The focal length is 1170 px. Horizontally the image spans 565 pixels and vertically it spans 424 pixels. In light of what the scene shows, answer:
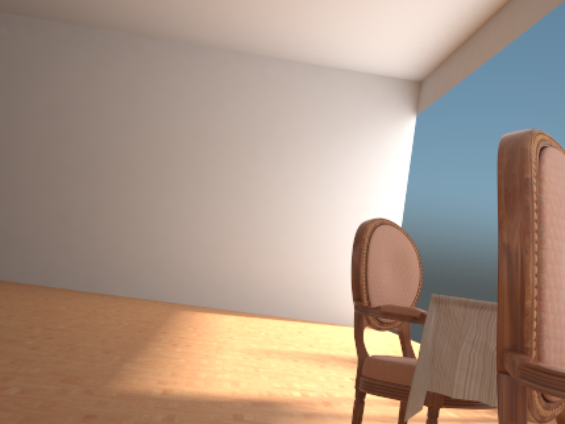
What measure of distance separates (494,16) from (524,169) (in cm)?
1241

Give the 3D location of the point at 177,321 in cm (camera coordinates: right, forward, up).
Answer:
(-114, 1289, -121)

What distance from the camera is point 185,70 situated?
18487 mm

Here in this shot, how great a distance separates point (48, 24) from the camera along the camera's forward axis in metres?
18.4

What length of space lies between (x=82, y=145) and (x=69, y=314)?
22.8 ft

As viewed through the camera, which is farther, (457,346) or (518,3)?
(518,3)

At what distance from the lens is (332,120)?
1857cm

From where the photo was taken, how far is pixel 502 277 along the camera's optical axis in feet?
4.82

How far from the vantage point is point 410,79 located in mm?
18616

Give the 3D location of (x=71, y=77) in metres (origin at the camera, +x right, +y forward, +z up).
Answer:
(-3.17, 18.40, 2.03)

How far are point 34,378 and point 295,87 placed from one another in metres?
13.0

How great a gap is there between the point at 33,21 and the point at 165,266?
4168mm

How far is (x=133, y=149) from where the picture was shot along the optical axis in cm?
1839

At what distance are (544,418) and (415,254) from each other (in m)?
2.78

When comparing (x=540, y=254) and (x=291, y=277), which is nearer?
(x=540, y=254)

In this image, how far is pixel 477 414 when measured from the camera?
270 inches

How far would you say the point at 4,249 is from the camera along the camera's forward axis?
18223 millimetres

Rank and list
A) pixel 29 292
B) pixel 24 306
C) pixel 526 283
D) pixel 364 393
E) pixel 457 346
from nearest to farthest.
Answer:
pixel 526 283 < pixel 457 346 < pixel 364 393 < pixel 24 306 < pixel 29 292

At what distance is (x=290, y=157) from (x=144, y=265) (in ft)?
9.23

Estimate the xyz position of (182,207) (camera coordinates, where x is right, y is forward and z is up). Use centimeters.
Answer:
(-153, 1839, 6)

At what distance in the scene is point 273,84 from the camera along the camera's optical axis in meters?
18.5

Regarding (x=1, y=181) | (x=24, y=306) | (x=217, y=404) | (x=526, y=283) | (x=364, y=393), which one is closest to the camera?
(x=526, y=283)

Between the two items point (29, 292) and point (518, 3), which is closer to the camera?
point (518, 3)
